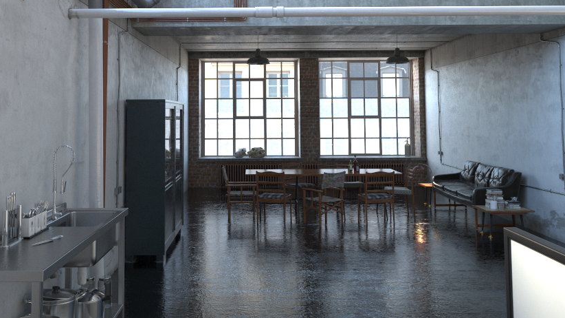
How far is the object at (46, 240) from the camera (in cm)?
441.9
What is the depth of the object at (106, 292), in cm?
570.1
